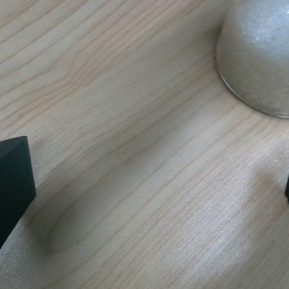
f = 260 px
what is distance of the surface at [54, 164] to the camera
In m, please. Depth: 0.138 m.
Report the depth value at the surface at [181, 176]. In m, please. Maybe 0.137 m.
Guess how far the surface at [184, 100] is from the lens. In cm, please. Close to 15.4 cm.
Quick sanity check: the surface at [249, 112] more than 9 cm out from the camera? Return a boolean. true
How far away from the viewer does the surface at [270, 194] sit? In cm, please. Around 13.4 cm.
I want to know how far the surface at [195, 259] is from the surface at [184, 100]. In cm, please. I get 8.6 cm.
